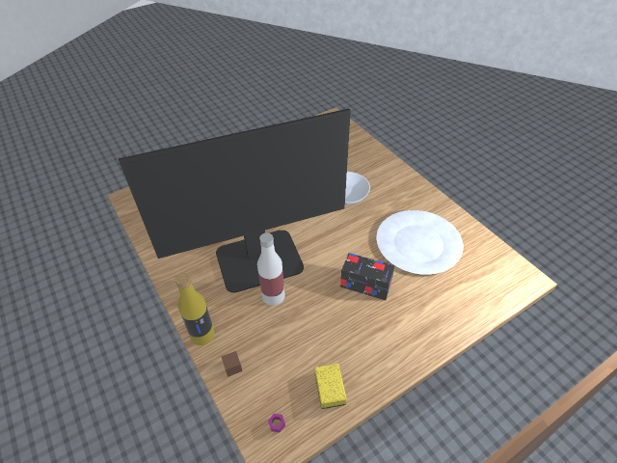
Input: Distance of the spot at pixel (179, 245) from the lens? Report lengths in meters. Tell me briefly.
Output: Estimated at 1.15 m.
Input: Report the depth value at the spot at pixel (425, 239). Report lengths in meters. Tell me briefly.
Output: Close to 1.34 m.
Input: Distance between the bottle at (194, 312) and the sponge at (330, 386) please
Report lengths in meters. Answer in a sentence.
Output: They're about 0.34 m apart.
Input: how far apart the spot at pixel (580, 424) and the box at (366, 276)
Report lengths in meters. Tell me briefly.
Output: 1.36 m or so.
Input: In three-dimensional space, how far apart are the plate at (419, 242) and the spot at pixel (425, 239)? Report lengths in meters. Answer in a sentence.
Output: It comes to 0.02 m.
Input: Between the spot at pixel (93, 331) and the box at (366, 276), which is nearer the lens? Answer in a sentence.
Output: The box at (366, 276) is nearer the lens.
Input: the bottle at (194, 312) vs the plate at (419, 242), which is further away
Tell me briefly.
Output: The plate.
